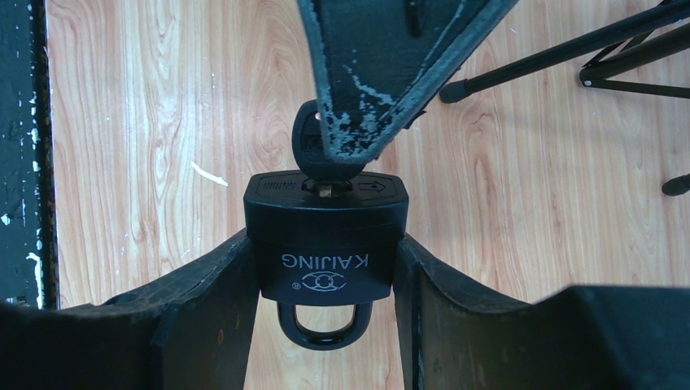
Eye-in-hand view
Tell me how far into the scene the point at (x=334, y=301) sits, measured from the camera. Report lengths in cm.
13.3 centimetres.

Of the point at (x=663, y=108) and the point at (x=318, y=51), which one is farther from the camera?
The point at (x=663, y=108).

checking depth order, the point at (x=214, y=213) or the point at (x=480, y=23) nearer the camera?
The point at (x=480, y=23).

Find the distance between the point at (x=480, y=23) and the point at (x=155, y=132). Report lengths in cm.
27.3 centimetres.

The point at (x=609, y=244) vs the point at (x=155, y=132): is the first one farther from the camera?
Yes.

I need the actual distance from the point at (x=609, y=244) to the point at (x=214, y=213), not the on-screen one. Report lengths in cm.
39.7 centimetres.

